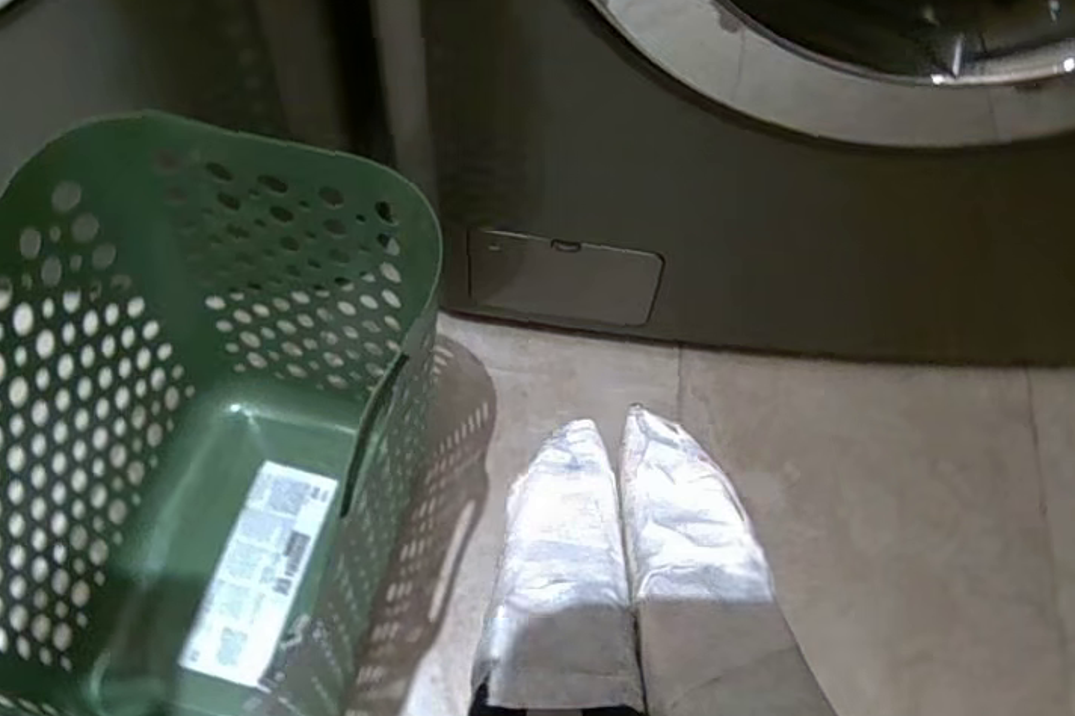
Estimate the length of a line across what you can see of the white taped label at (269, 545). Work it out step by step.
Physical span ≈ 19.1 cm
Edge pixels: (218, 676), (299, 470)
Apparent span = √((299 - 218)² + (676 - 470)²) = 221 px
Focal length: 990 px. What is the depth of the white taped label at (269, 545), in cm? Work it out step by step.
Distance = focal length · physical span / apparent span = 990 · 19.1 / 221 = 85.6 cm
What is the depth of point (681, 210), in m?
0.759
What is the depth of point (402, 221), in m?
0.666
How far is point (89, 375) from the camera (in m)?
0.728
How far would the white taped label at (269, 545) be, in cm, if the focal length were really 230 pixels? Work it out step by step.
Distance = focal length · physical span / apparent span = 230 · 19.1 / 221 = 19.9 cm
